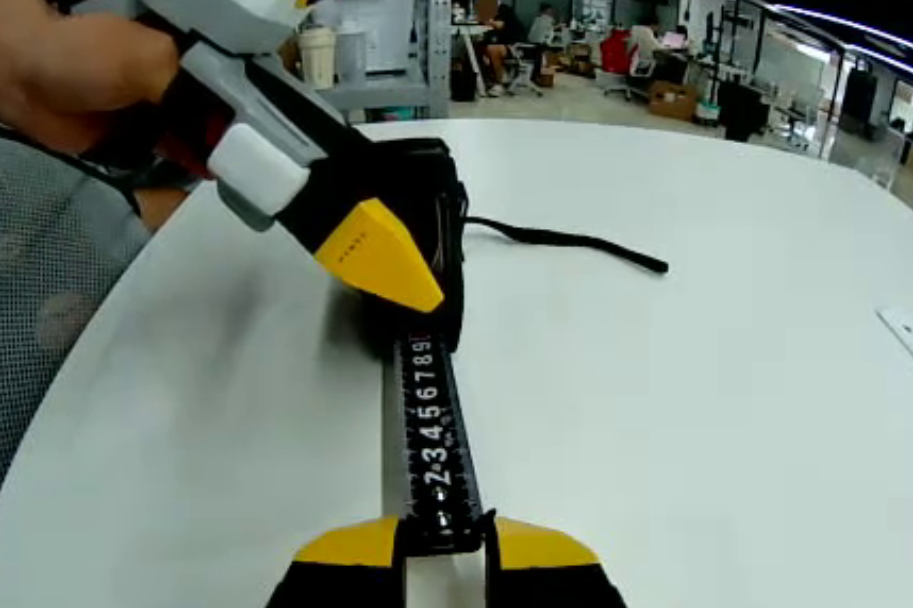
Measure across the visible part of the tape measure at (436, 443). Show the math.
Real size ~ 2.2 cm
Endpoints: (401, 449), (466, 439)
Size in the image = sqrt((466 - 401)**2 + (449 - 439)**2) = 66 px
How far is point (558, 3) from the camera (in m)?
4.887
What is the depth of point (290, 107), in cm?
18.5
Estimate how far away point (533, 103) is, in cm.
385.8
